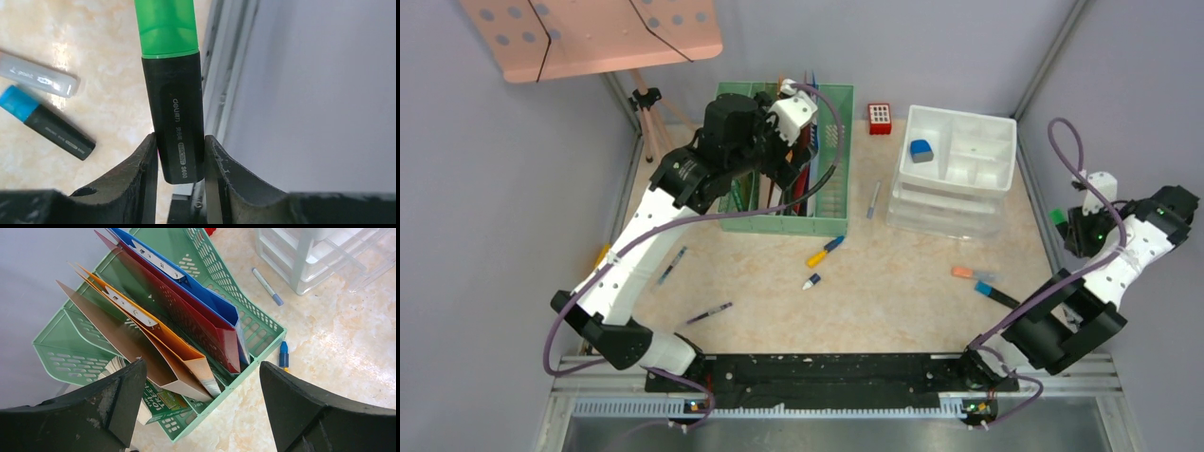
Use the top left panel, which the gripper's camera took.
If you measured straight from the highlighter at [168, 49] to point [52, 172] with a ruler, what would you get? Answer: 261mm.
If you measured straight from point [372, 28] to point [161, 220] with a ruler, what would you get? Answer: 319mm.
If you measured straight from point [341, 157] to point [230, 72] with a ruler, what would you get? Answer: 159mm.
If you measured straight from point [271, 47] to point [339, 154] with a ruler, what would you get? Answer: 141mm.
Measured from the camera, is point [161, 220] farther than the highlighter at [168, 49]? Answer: Yes.
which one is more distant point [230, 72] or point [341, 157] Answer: Point [230, 72].
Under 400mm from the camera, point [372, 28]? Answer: Yes.
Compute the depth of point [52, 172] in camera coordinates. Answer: 300mm.
